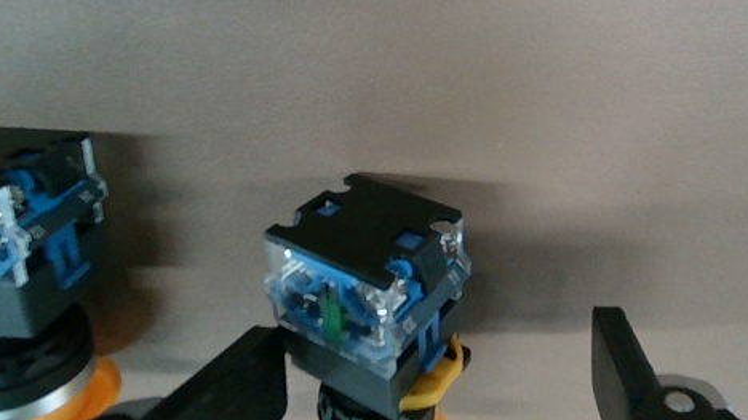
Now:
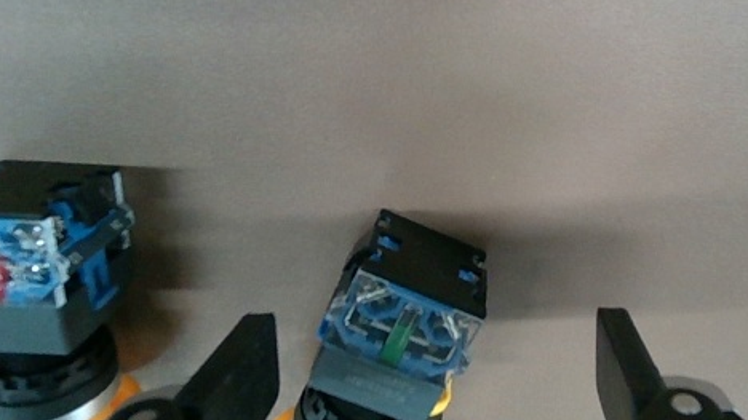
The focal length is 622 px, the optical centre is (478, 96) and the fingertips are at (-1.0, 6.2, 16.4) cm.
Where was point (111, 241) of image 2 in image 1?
[81, 214]
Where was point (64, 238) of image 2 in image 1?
[25, 210]
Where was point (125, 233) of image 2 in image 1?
[97, 206]
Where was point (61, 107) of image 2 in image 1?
[23, 66]
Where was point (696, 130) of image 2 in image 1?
[703, 124]
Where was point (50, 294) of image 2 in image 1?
[9, 272]
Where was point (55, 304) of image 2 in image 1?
[15, 282]
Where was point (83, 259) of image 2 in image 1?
[47, 233]
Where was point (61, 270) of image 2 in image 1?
[21, 245]
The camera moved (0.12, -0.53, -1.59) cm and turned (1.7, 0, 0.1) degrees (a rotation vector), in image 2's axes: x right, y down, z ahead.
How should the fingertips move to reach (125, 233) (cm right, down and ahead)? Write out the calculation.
Match in image 1: (97, 206)
Lens distortion: small
Without the rotation = (97, 206) rotated by (-1.7, 0, -0.1) degrees = (95, 226)
Disparity in x = 95 − 125 = -30 px
Pixels from centre = 95 − 478 = -383 px
Depth = (focal length × move right − pixels from centre × move ahead) / disparity = (622 × 0.12 − (-383) × (-1.59)) / (-30) = (74.64 − 608.97) / (-30) = -534.33 / (-30) = 17.8 cm
Right of the camera = (x − centre x) × depth / focal length = (125 − 478) × 17.8 / 622 = -10.1 cm
Down from the camera = (y − centre y) × depth / focal length = (233 − 96) × 17.8 / 622 = 3.9 cm
Offset = (right, down, depth) − fingertips = (-10.1, 3.9, 17.8) − (-1.0, 6.2, 16.4) = (-9.1, -2.3, 1.4) cm
Would closing now pinch that exact spot? no
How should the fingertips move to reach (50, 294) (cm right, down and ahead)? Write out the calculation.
Match in image 1: (9, 272)
Lens distortion: small
Without the rotation = (9, 272) rotated by (-1.7, 0, -0.1) degrees = (5, 293)
Disparity in x = 5 − 50 = -45 px
Pixels from centre = 5 − 478 = -473 px
Depth = (focal length × move right − pixels from centre × move ahead) / disparity = (622 × 0.12 − (-473) × (-1.59)) / (-45) = (74.64 − 752.07) / (-45) = -677.43 / (-45) = 15.1 cm
Right of the camera ≈ -10.6 cm
Down from the camera ≈ 4.9 cm
Offset = (right, down, depth) − fingertips = (-10.6, 4.9, 15.1) − (-1.0, 6.2, 16.4) = (-9.6, -1.3, -1.3) cm
Would closing now pinch that exact spot? no
